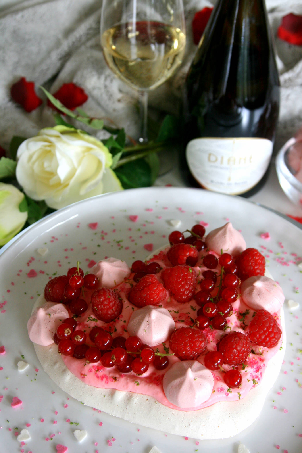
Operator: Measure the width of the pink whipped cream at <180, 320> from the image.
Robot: Probably around 143 millimetres.
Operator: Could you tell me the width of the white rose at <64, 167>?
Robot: I'd estimate 83 millimetres.
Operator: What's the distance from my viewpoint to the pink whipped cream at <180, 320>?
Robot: Close to 390 millimetres.
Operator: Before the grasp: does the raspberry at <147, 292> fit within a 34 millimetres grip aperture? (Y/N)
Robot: Y
